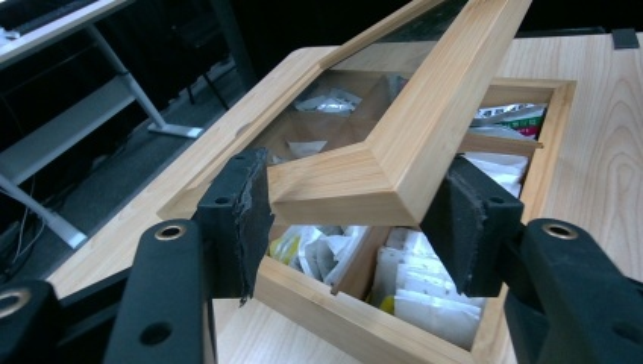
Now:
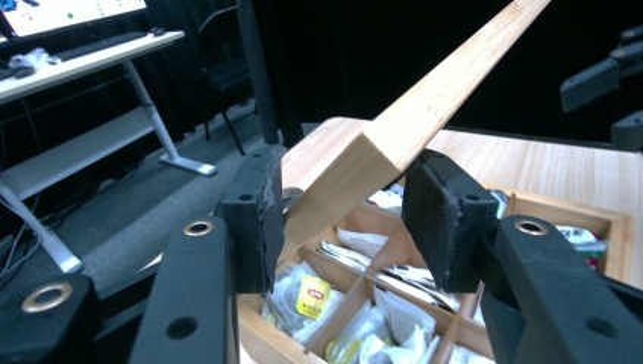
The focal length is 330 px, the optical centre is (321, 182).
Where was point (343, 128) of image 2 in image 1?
[308, 57]
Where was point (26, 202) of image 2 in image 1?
[23, 187]
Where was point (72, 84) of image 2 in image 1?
[39, 60]
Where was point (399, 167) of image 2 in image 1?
moved
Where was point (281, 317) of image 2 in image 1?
hidden
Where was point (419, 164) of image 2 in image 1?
on the gripper
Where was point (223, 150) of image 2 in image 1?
[210, 112]
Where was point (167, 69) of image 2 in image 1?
[137, 33]
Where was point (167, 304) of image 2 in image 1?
on the gripper
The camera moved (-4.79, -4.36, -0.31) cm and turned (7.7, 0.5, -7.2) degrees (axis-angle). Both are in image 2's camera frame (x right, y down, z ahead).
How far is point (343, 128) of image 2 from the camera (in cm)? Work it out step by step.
Same point in image 1: (308, 57)
Lens distortion: small
Without the rotation = (308, 57) rotated by (-7.7, -0.5, 7.2) degrees = (318, 105)
Disparity in x = 318 - 343 = -25 px
Pixels from centre = 318 - 321 = -3 px
Depth = (focal length * move right - pixels from centre * move ahead) / disparity = (330 * (-4.79) - (-3) * (-0.31)) / (-25) = (-1580.7 - 0.93) / (-25) = -1581.63 / (-25) = 63.3 cm
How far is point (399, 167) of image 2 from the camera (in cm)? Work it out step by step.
Same point in image 1: it moved, so can't triangulate
Depth by eye ≈ 7.9 cm
